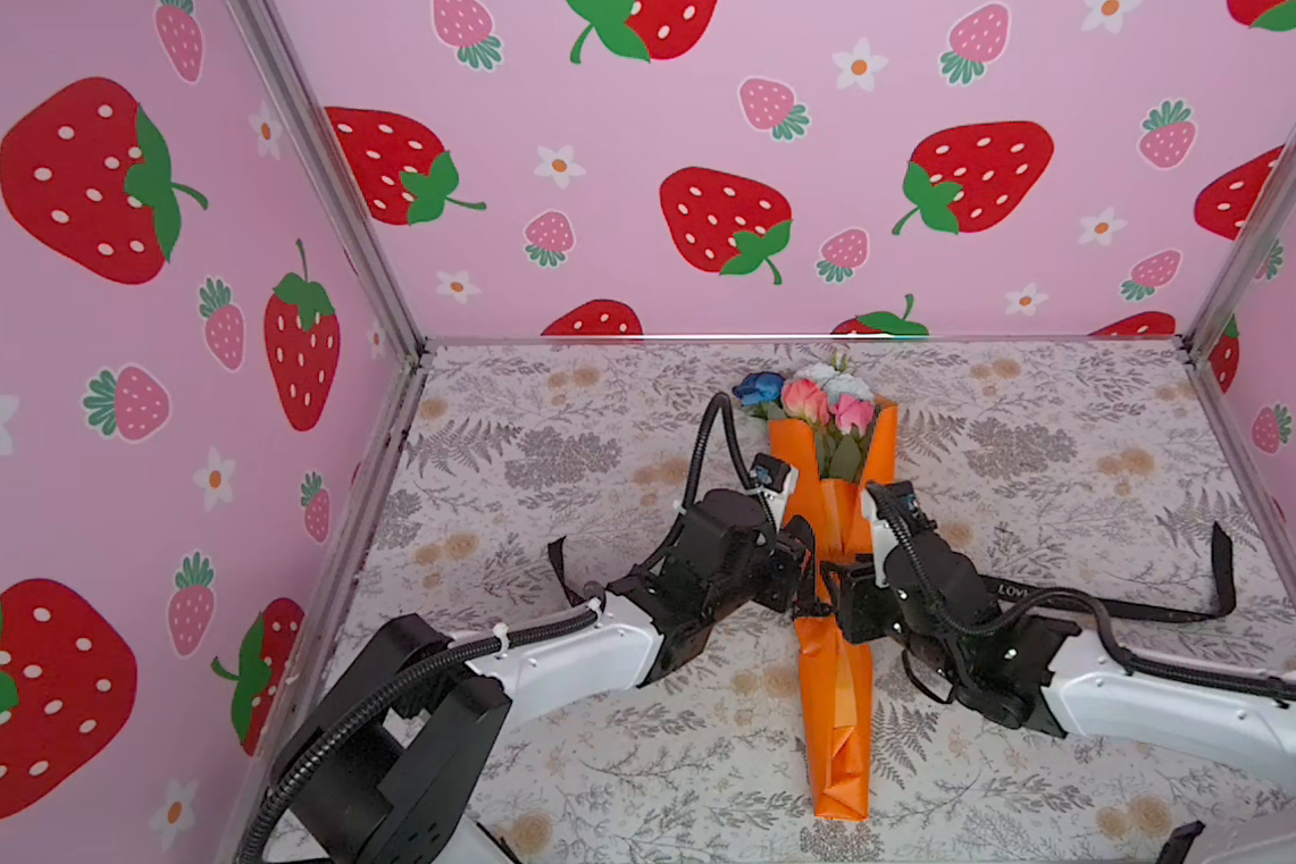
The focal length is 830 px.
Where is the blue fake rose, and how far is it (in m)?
(763, 385), 1.119 m
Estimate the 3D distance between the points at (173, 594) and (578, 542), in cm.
41.0
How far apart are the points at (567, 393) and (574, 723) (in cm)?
47.4
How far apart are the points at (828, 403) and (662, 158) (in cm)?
38.0
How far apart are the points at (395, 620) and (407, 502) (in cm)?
62.3
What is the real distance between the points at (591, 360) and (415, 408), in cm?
25.4
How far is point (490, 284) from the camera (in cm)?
120.6
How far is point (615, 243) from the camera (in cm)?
115.8
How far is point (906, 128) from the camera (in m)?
1.027
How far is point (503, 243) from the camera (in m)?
1.147
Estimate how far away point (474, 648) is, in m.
0.502
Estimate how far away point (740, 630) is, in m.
0.951
